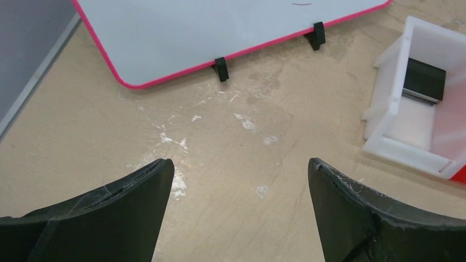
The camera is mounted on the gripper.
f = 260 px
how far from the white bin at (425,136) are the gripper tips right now 0.344 meters in a straight line.
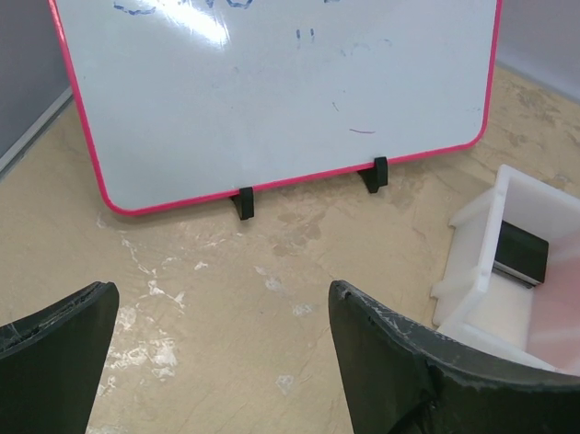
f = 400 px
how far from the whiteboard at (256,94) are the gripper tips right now 0.260 meters in a straight line.
